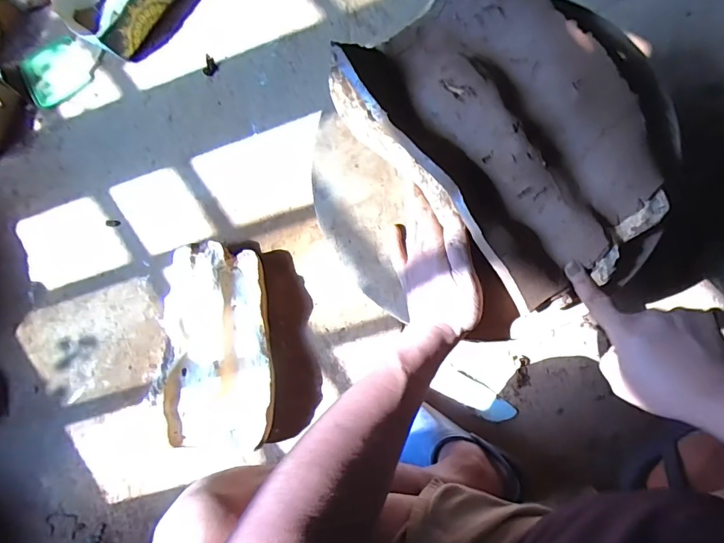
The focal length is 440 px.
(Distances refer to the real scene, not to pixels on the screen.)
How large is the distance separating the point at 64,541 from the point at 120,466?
0.586 feet

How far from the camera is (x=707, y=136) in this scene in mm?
673

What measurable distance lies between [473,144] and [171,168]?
67.6cm

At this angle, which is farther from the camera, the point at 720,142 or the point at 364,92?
the point at 720,142

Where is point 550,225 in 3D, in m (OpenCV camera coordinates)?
(0.192, -0.046, 0.433)

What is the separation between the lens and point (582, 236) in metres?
0.418

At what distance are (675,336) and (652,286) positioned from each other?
0.366 meters

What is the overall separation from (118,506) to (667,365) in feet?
2.995

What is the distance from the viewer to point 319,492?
28.4 cm

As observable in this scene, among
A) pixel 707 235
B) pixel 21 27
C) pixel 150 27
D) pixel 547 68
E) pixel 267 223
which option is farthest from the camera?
pixel 21 27

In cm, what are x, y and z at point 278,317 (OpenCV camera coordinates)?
(-14.5, 8.5, 81.6)

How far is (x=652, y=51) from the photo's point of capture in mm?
724

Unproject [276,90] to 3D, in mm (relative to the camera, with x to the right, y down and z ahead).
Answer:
(-156, -341, 895)

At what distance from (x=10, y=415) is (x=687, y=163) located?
1312mm

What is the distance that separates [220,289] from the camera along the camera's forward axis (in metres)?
0.800

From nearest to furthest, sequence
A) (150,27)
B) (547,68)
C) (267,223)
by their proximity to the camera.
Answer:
(547,68), (267,223), (150,27)

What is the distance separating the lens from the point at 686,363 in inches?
13.10

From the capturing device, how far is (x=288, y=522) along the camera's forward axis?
27.0cm

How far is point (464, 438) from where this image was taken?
2.092 ft

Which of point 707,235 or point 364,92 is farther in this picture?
point 707,235

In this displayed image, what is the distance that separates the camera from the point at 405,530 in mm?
360

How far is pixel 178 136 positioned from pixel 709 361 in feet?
3.088

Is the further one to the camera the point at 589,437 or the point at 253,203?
the point at 253,203
